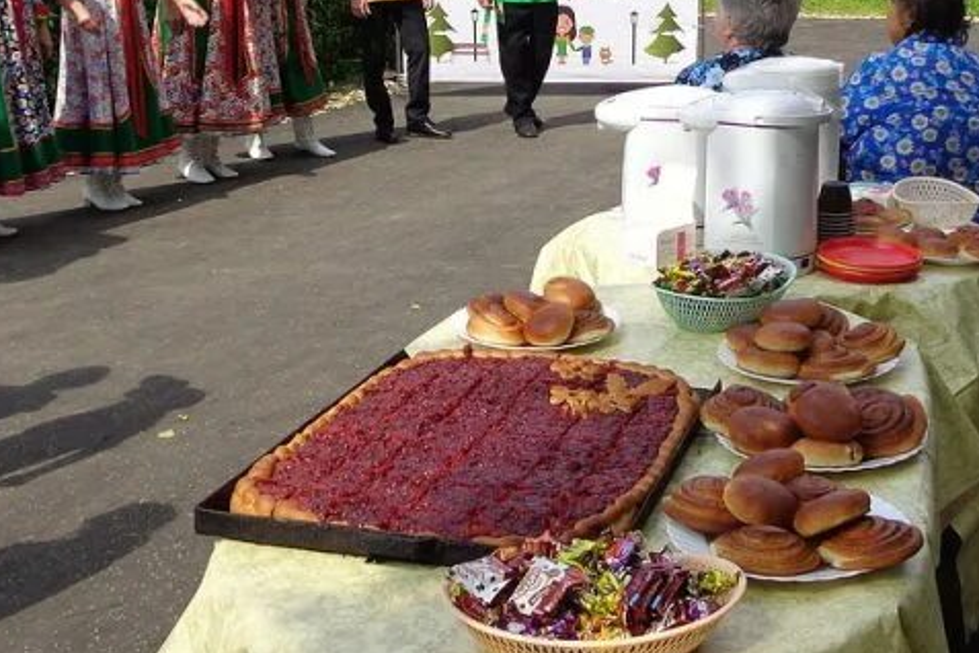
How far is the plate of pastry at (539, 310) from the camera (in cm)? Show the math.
Opposite edges: (465, 328), (603, 307)
Actual size ~ 29.7 cm
Size in pixels = sqrt((603 - 465)**2 + (328 - 307)**2) = 140 px
Focal length ~ 1430 px
Depth = focal length * actual size / size in pixels = 1430 * 29.7 / 140 = 303.4 cm
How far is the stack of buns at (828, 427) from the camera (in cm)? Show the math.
Opposite edges: (701, 422), (928, 422)
Actual size ~ 40.0 cm
Size in pixels = 928 - 701 = 227 px
Depth = focal length * actual size / size in pixels = 1430 * 40.0 / 227 = 252.0 cm
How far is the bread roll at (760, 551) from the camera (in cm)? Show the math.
Opposite edges: (713, 547), (818, 554)
Actual size ~ 15.1 cm
Size in pixels = sqrt((818 - 713)**2 + (554 - 547)**2) = 105 px
Depth = focal length * actual size / size in pixels = 1430 * 15.1 / 105 = 205.6 cm
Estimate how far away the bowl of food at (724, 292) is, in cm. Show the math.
Opposite edges: (665, 313), (793, 263)
Actual size ~ 30.5 cm
Size in pixels = sqrt((793 - 665)**2 + (313 - 263)**2) = 137 px
Depth = focal length * actual size / size in pixels = 1430 * 30.5 / 137 = 318.4 cm
